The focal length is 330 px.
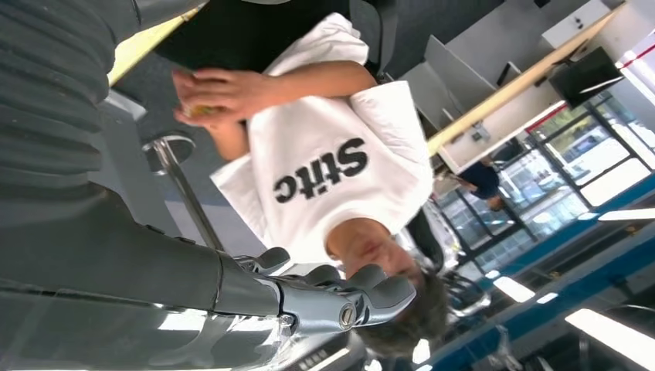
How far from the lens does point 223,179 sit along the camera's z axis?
2.952 feet

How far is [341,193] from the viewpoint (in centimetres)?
80.5

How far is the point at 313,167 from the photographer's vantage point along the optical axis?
82.5 cm

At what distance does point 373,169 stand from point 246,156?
34.0cm

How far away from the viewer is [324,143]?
82.0cm

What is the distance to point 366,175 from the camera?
0.804m

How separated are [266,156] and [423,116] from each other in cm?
192.2

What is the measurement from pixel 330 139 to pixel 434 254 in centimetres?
117.7

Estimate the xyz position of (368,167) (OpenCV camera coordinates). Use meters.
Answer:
(0.103, -0.054, 0.805)

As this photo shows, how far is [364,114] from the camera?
2.691 feet

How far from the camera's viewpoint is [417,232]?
1.785 m

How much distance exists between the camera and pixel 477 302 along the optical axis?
176.9 cm

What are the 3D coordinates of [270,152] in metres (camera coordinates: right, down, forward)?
(-0.142, -0.096, 0.856)

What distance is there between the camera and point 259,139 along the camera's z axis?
85.4cm

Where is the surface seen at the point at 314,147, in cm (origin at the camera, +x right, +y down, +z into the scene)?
(-2.8, -10.5, 82.4)
